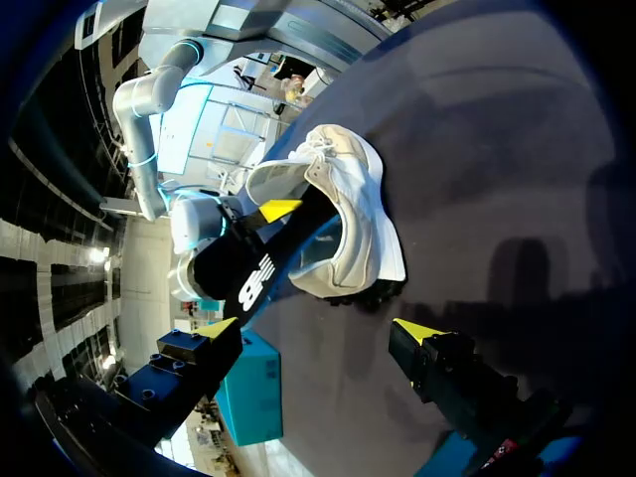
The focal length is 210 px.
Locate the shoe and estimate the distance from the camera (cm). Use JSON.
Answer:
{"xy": [353, 209], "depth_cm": 20.5}

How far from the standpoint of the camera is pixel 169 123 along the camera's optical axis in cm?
144.1

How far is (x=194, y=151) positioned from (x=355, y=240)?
4.437 metres

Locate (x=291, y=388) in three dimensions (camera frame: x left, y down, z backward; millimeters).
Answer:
(54, 328, -393)

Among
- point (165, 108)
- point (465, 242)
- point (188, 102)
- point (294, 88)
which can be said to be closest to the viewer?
point (465, 242)

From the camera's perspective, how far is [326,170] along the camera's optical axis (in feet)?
0.711

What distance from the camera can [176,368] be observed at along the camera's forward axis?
5.2 cm

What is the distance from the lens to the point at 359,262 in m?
0.202

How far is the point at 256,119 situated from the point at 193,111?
5.755ft

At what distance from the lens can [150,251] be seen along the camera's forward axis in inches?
205.87

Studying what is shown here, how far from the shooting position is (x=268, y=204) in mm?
227

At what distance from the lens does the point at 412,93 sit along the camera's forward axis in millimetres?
222

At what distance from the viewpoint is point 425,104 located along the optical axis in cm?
20.6

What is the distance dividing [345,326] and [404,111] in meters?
0.325

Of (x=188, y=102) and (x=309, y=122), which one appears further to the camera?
(x=188, y=102)

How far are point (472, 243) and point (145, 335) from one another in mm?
8001

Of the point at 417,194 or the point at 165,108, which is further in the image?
the point at 165,108

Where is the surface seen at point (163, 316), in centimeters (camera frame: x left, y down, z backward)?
(496.3, 238.3, -523.7)
